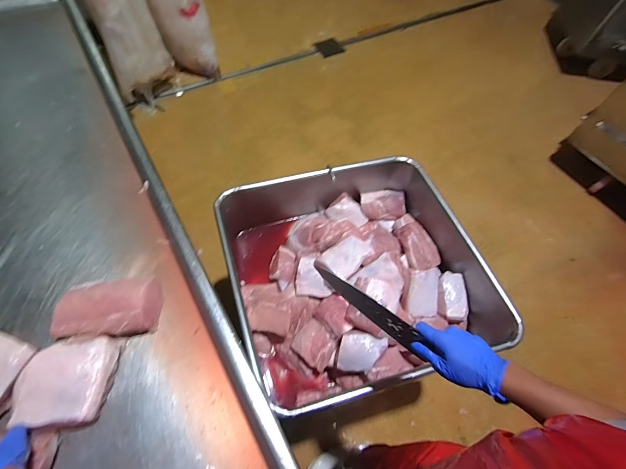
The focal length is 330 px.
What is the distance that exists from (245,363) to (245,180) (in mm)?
1390

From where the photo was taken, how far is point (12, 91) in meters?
1.00

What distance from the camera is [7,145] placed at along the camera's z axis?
2.919 feet

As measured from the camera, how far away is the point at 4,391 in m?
0.56

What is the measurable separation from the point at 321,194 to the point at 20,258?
0.84 m

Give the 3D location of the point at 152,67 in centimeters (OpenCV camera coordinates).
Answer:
(-99.1, -103.5, 202.9)

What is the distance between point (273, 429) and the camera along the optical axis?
0.58 metres

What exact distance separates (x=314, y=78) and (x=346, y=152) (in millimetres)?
573

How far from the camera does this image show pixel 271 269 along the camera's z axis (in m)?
1.12

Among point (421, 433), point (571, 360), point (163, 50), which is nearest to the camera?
point (421, 433)

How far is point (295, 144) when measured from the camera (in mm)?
2060

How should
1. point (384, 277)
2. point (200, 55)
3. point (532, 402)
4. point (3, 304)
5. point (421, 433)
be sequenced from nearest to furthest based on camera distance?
point (532, 402) → point (3, 304) → point (384, 277) → point (421, 433) → point (200, 55)

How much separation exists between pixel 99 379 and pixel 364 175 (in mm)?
980

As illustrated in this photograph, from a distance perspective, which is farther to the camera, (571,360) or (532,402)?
(571,360)

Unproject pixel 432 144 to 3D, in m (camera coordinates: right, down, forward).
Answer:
(0.782, -0.584, 2.131)

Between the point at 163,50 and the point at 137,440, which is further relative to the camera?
the point at 163,50

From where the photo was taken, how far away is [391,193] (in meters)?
1.21

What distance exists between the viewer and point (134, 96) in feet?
6.87

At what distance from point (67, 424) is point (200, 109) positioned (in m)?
2.19

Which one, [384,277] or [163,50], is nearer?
[384,277]

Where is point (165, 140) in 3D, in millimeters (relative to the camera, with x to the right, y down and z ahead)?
(-1002, -643, 2226)

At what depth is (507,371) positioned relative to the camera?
461 mm

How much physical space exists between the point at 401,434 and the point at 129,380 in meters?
1.15
